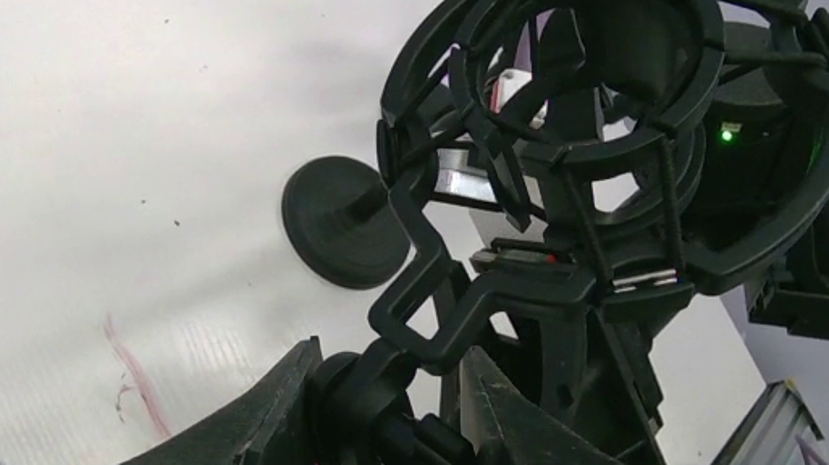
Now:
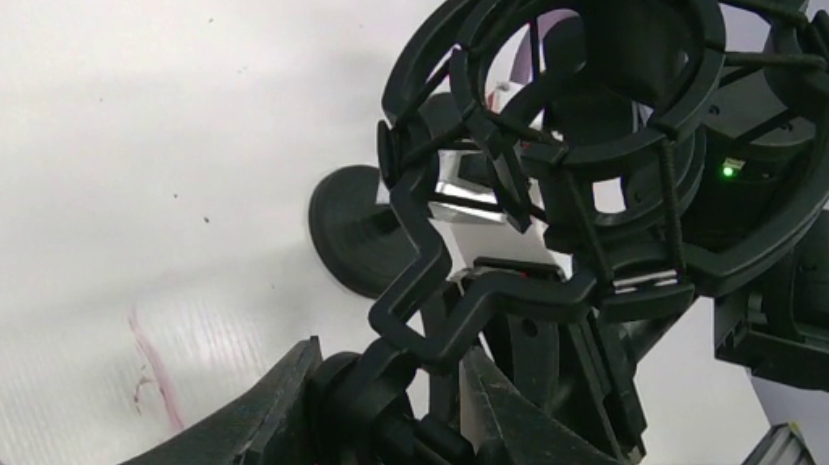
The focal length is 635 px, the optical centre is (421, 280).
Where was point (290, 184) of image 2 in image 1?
[261, 181]
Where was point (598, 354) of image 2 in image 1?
moved
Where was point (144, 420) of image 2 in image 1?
[128, 428]
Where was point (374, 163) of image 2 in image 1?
[351, 156]
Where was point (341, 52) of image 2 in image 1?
[304, 43]
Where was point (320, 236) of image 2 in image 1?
[295, 230]
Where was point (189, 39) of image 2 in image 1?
[146, 41]
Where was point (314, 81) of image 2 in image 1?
[278, 75]
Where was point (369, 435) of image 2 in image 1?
moved
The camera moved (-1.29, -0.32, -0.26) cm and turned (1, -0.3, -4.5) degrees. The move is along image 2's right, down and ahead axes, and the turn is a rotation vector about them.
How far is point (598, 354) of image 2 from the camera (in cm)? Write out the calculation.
Match in image 1: it moved, so can't triangulate
Depth: about 24.2 cm
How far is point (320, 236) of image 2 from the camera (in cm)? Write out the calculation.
Match in image 1: (295, 230)
Lens distortion: small
Without the rotation = (295, 230) rotated by (-1, 0.3, 4.5) degrees = (302, 232)
Shift in x = 302 - 320 = -18 px
Pixels from centre = 302 - 421 = -119 px
Depth = (focal length * move right - pixels from centre * move ahead) / shift = (635 * (-1.29) - (-119) * (-0.26)) / (-18) = (-819.15 - 30.94) / (-18) = -850.09 / (-18) = 47.2 cm
